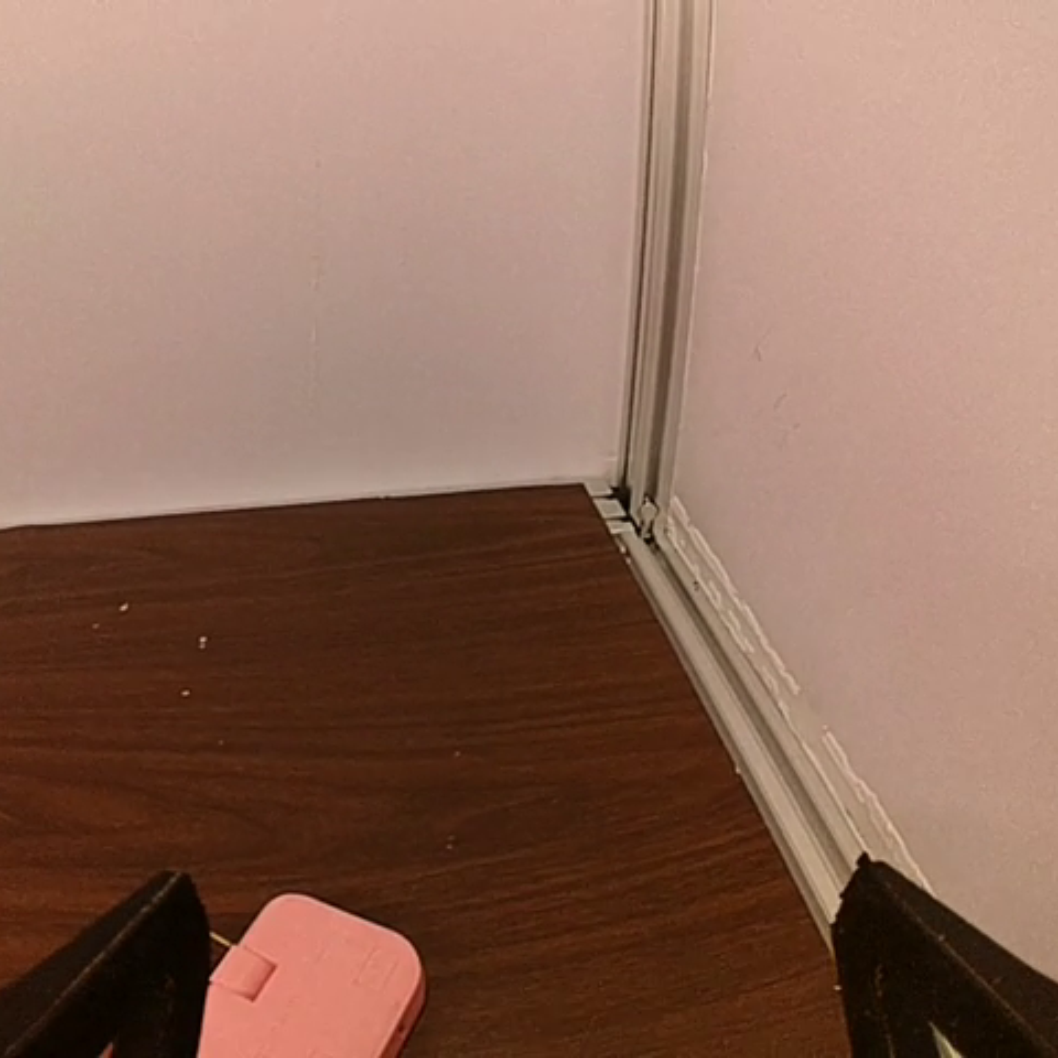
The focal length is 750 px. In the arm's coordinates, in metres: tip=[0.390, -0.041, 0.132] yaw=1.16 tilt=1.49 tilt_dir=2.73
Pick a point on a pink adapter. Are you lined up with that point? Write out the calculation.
Pink adapter: pixel (314, 981)
Spot straight below the gripper: below the picture
Gap right in the picture: about -0.059 m
Gap up in the picture: about 0.040 m
Picture right, in the arm's axes = (cos(yaw), sin(yaw)) = (cos(1.16), sin(1.16)) = (0.399, 0.917)
Picture up, in the arm's axes = (-sin(yaw), cos(yaw)) = (-0.917, 0.399)
Move = gap right * picture right + gap up * picture up = -0.059 * (0.399, 0.917) + 0.040 * (-0.917, 0.399) = (-0.060, -0.038) m
Goal = tip + move = (0.390, -0.041) + (-0.060, -0.038) = (0.330, -0.079) m
Distance to move = sqrt((-0.060)^2 + (-0.038)^2) = 0.071 m
Lined up (within 0.02 m)? 0.071 >= 0.02, so no
